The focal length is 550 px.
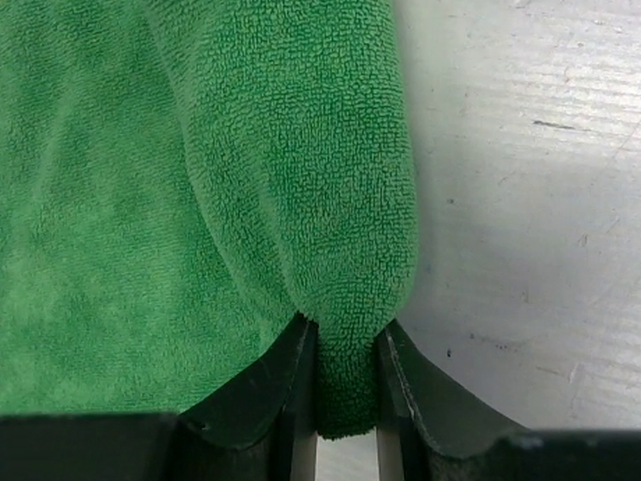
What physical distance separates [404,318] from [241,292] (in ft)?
0.15

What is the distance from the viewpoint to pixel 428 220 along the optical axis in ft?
0.49

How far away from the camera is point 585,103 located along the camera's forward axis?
130 mm

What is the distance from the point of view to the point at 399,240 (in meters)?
0.13

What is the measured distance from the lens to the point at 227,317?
0.16 m

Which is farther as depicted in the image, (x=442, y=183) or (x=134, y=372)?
(x=134, y=372)

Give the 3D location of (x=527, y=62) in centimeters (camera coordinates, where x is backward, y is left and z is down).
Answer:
(-13.5, -5.2, -4.4)

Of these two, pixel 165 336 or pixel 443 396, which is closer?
pixel 443 396

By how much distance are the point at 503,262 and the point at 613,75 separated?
52mm

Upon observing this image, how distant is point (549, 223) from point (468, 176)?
0.95 inches

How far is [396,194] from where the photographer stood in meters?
0.13

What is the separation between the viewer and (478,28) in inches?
5.46

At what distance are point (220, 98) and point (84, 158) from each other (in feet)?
0.22

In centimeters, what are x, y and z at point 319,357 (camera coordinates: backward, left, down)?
(-12.8, 0.0, 2.7)

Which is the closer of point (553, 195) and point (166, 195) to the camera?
point (553, 195)

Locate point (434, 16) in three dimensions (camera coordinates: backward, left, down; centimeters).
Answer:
(-14.3, -3.0, -5.9)

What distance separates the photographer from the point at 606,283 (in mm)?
132

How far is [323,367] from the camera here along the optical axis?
0.13m

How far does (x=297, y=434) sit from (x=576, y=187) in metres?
0.10

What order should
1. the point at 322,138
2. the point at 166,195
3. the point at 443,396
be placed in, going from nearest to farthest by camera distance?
the point at 443,396 < the point at 322,138 < the point at 166,195

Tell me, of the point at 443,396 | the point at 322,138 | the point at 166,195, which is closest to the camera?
the point at 443,396

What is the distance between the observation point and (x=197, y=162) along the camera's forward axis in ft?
0.46

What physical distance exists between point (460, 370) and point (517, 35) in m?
0.09
